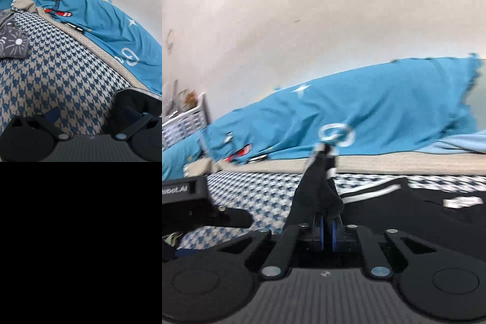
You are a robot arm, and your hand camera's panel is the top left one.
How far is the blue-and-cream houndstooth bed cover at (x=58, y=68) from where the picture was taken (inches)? roughly 9.3 in
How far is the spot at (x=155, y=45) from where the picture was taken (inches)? roughly 10.4 in
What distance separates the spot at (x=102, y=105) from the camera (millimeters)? roughly 223 mm
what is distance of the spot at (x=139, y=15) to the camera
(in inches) roughly 11.3 in
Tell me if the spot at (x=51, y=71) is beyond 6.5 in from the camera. yes
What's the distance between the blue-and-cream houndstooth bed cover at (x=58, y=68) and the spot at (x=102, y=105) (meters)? roughly 0.141 m
